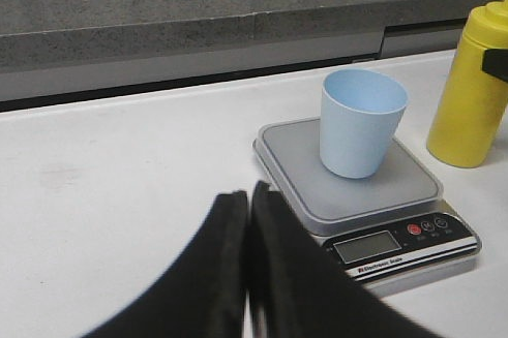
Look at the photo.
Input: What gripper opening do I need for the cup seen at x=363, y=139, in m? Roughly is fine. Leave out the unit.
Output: 0.07
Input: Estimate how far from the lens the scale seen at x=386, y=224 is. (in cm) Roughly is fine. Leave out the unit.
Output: 45
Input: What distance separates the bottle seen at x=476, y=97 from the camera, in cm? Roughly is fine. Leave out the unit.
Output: 50
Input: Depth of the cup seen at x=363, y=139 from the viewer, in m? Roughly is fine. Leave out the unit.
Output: 0.44
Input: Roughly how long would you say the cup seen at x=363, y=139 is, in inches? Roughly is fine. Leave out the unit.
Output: 4
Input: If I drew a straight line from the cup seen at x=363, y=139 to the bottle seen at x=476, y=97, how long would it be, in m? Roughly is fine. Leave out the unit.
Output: 0.15
